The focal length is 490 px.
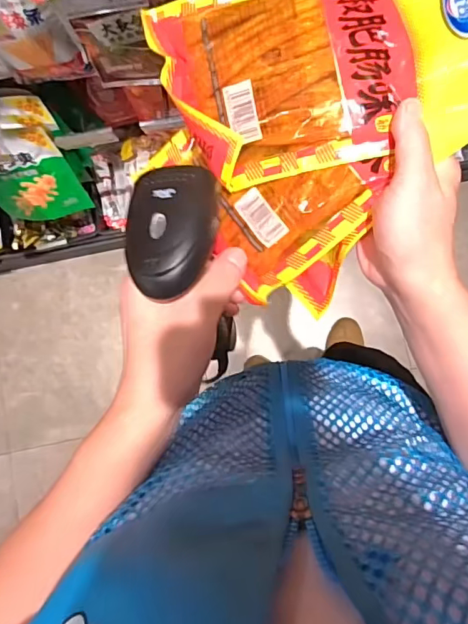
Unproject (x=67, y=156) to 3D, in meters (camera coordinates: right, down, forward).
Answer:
(-0.353, -0.334, 1.038)

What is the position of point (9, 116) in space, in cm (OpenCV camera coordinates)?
(-43.0, -37.8, 93.4)

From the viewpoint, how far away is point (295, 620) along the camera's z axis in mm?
222

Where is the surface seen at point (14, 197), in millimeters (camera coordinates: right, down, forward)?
(-482, -254, 1084)

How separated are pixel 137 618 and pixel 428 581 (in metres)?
0.13

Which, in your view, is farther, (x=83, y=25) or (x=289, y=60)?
(x=83, y=25)

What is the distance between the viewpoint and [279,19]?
0.33 metres

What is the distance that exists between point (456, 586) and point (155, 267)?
227 millimetres

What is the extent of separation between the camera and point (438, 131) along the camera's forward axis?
315mm

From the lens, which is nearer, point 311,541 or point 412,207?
point 311,541

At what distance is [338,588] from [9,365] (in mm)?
1516

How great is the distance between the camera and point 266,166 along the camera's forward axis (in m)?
0.34

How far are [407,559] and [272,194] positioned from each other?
237 millimetres

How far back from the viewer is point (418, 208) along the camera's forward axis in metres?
0.29

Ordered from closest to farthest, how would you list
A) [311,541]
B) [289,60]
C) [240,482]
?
[311,541] < [240,482] < [289,60]

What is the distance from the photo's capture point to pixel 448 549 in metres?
0.22

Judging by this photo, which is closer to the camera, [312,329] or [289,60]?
[289,60]

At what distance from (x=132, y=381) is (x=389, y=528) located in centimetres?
18.4

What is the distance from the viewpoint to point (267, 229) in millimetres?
350

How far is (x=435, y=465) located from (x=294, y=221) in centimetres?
18.2

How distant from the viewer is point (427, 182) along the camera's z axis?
29.3 cm

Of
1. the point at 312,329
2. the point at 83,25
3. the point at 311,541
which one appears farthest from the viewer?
the point at 312,329

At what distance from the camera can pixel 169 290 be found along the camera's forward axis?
320mm
